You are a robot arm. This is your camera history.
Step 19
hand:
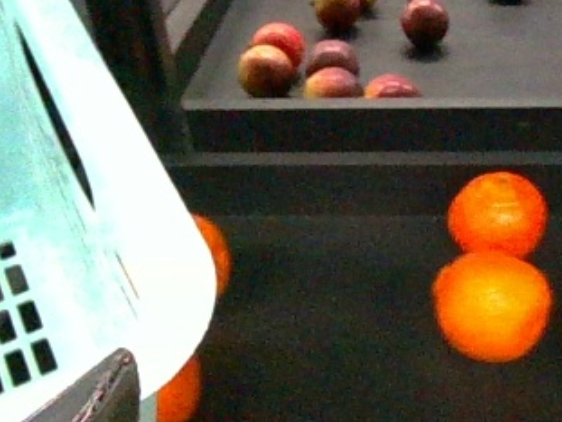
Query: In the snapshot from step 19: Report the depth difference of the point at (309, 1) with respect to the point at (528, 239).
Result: 46.1 cm
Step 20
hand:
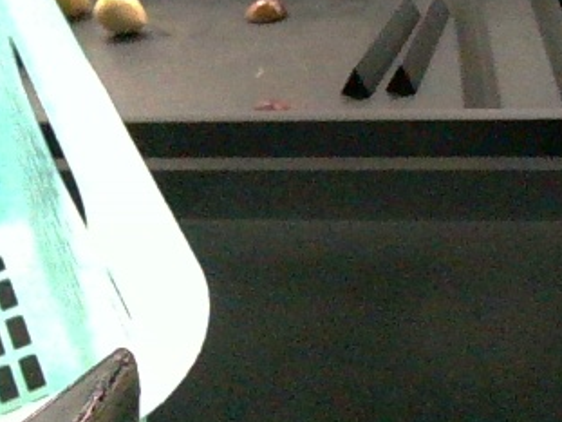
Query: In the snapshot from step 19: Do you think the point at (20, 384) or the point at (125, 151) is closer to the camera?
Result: the point at (125, 151)
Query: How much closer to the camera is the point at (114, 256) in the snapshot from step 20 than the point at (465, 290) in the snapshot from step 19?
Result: 34.7 cm
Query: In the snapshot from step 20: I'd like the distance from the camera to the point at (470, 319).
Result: 66.1 cm
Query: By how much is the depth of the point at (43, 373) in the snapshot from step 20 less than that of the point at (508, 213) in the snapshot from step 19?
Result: 23.6 cm
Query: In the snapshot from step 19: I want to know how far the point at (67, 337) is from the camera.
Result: 41.3 cm
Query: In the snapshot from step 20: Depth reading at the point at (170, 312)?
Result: 19.7 cm
